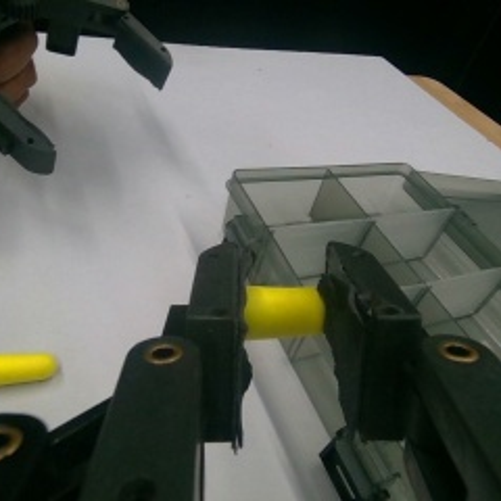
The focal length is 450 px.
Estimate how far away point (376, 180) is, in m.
0.297
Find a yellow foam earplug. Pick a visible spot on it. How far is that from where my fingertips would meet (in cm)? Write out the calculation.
Where the fingertips would meet: at (279, 285), depth ≈ 11.2 cm
Yellow foam earplug: at (284, 307), depth ≈ 10.1 cm
Forward = object depth - fingertip depth = 10.1 - 11.2 = -1.1 cm
Right of the fingertips ≈ 0.0 cm
Down from the fingertips ≈ 0.4 cm
Straight-line distance = √(forward² + right² + down²) = √((-1.1)² + 0.0² + 0.4²) = 1.2 cm
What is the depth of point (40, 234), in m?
0.245
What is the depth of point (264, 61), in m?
0.489
